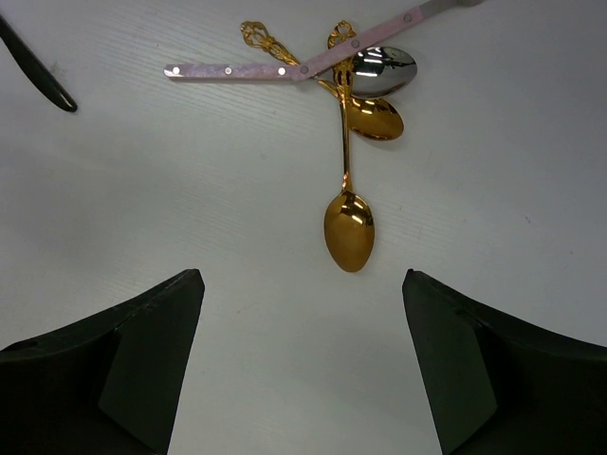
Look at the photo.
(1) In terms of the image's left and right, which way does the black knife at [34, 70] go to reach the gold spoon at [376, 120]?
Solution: Right.
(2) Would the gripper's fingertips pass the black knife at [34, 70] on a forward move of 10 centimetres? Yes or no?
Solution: No.
